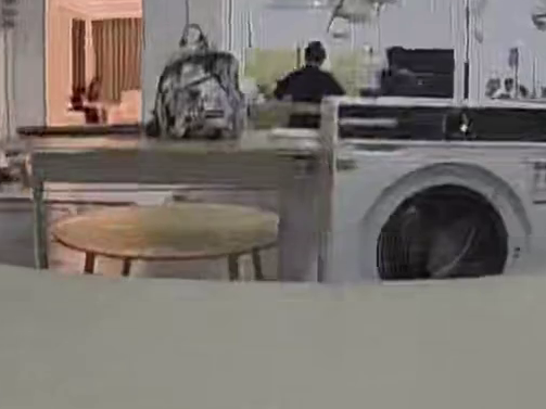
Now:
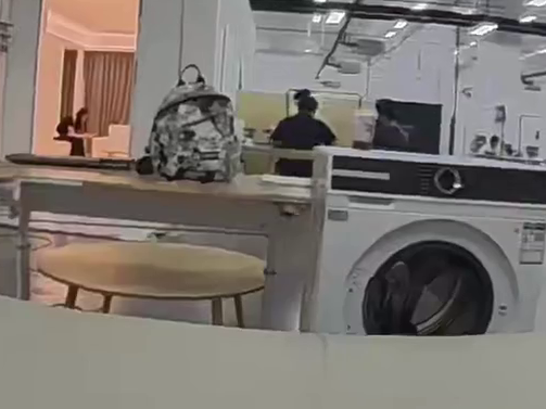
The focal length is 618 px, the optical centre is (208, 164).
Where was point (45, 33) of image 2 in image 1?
[51, 5]
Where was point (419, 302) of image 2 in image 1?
[435, 246]
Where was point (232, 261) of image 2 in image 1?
[248, 218]
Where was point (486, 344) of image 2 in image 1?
[499, 286]
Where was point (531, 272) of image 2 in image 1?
[543, 212]
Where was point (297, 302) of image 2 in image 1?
[314, 253]
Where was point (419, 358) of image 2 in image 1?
[431, 305]
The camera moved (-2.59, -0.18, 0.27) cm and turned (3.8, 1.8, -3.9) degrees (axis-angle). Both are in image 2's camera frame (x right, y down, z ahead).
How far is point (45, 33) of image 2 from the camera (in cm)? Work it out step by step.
Match in image 1: (51, 5)
Lens distortion: too large to triangulate
Depth by eye ≈ 655.8 cm
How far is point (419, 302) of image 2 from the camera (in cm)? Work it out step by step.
Match in image 1: (435, 246)
Lens distortion: too large to triangulate
Depth by eye ≈ 148.9 cm
